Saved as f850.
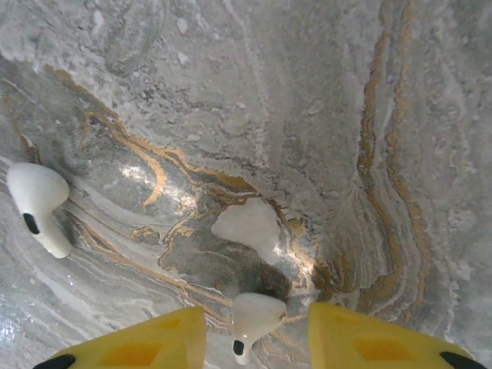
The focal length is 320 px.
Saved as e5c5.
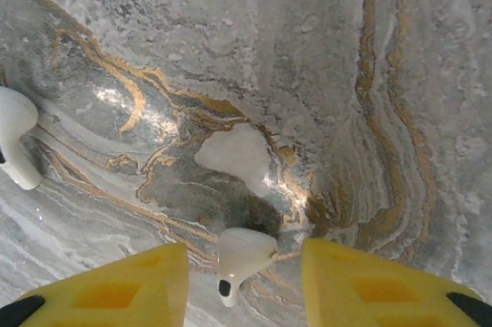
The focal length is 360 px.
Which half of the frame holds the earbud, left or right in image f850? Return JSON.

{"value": "left"}

